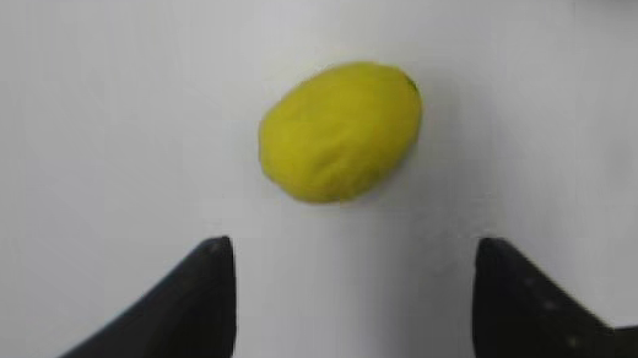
Operator: Does the direction the gripper faces take it within 1.4cm of the pale yellow-green round fruit at pixel <340, 131>?
A: No
B: Yes
Robot: A
